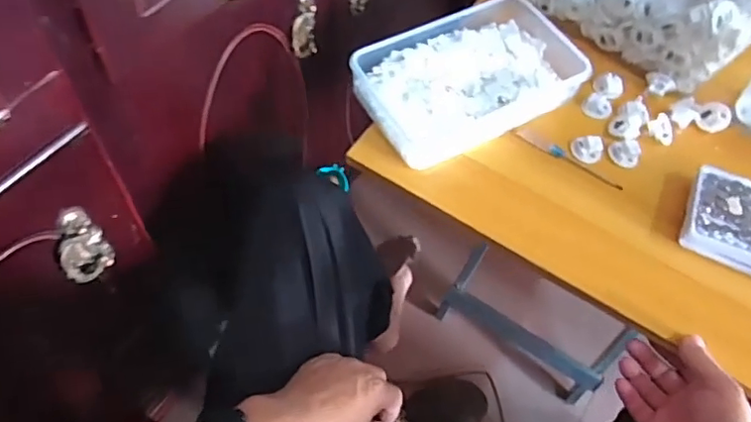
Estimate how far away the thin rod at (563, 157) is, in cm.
62.3
